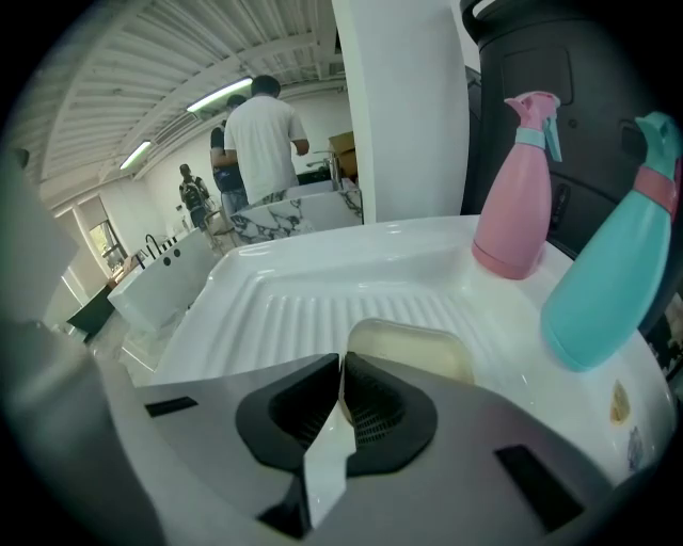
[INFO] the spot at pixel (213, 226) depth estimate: 2.001 metres.
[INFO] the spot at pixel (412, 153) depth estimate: 0.268 metres.
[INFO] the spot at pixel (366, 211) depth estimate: 0.448 metres.
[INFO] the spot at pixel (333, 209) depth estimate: 0.497 metres.
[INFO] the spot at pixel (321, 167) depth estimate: 1.297 metres.
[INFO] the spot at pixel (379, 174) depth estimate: 0.296 metres.
